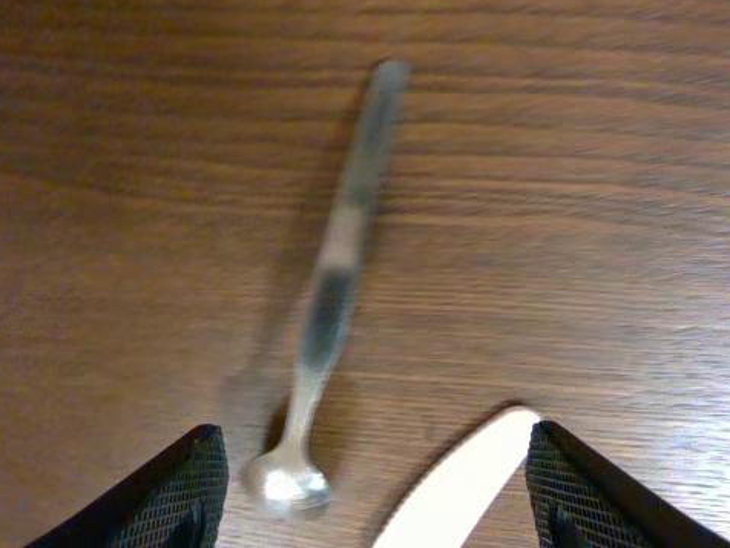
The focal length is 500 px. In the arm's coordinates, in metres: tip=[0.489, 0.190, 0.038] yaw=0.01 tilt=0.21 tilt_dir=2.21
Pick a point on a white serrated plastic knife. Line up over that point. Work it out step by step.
White serrated plastic knife: at (434, 518)
Spot straight below the gripper: (399, 344)
Gap right in the image ≈ 0.012 m
Gap up in the image ≈ -0.059 m
Image right, in the arm's axes = (cos(yaw), sin(yaw)) = (cos(0.01), sin(0.01)) = (1.000, 0.010)
Image up, in the arm's axes = (-sin(yaw), cos(yaw)) = (-0.010, 1.000)
Move = gap right × image right + gap up × image up = 0.012 × (1.000, 0.010) + (-0.059) × (-0.010, 1.000) = (0.013, -0.059) m
Goal = tip + move = (0.489, 0.190) + (0.013, -0.059) = (0.502, 0.131) m
Distance to move = √(0.013² + (-0.059)²) = 0.060 m
Lined up already (within 0.02 m)? 0.060 ≥ 0.02, so no
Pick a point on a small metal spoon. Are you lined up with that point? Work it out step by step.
Small metal spoon: at (284, 481)
Spot straight below the gripper: (399, 344)
Gap right in the image ≈ -0.036 m
Gap up in the image ≈ -0.050 m
Image right, in the arm's axes = (cos(yaw), sin(yaw)) = (cos(0.01), sin(0.01)) = (1.000, 0.010)
Image up, in the arm's axes = (-sin(yaw), cos(yaw)) = (-0.010, 1.000)
Move = gap right × image right + gap up × image up = -0.036 × (1.000, 0.010) + (-0.050) × (-0.010, 1.000) = (-0.035, -0.050) m
Goal = tip + move = (0.489, 0.190) + (-0.035, -0.050) = (0.454, 0.140) m
Distance to move = √((-0.035)² + (-0.050)²) = 0.061 m
Lined up (within 0.02 m)? 0.061 ≥ 0.02, so no
